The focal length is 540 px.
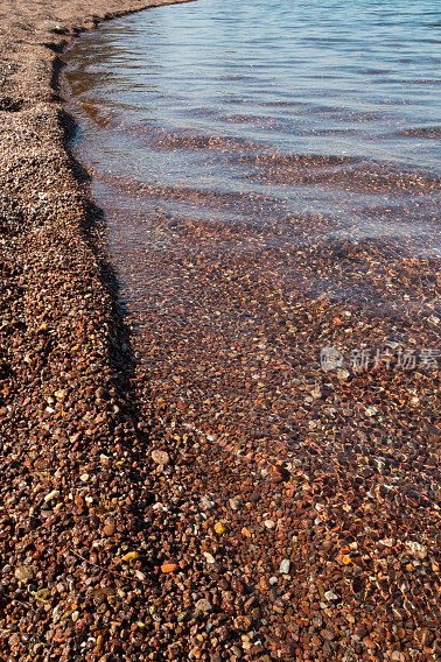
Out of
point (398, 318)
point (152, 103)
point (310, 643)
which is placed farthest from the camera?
point (152, 103)

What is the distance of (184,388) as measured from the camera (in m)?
3.85

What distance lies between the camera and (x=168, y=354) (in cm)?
420

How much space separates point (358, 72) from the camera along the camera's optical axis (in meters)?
15.5

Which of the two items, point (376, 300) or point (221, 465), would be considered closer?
point (221, 465)

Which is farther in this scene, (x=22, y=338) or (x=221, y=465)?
(x=22, y=338)

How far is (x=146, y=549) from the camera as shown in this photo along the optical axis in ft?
8.58

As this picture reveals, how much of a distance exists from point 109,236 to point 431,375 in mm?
3642

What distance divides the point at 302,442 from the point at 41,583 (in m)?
1.78

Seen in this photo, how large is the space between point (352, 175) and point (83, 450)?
6.12m

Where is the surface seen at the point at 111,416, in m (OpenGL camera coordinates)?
(-0.69, -0.55, -3.35)

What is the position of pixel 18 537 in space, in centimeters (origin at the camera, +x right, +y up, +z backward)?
(-103, -105, -262)

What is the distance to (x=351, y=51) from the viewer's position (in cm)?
2023

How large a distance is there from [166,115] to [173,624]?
32.1ft

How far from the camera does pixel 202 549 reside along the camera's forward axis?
107 inches

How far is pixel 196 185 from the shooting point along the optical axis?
289 inches

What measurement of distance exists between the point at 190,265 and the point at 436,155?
204 inches

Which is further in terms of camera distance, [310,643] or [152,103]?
[152,103]

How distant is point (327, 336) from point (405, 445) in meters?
1.28

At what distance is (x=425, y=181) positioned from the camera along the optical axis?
761cm

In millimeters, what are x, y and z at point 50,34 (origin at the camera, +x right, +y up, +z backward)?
(-5611, 9750, -17910)

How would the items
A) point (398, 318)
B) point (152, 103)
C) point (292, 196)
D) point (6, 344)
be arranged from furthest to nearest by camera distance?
point (152, 103) → point (292, 196) → point (398, 318) → point (6, 344)

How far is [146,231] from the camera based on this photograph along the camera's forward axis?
241 inches
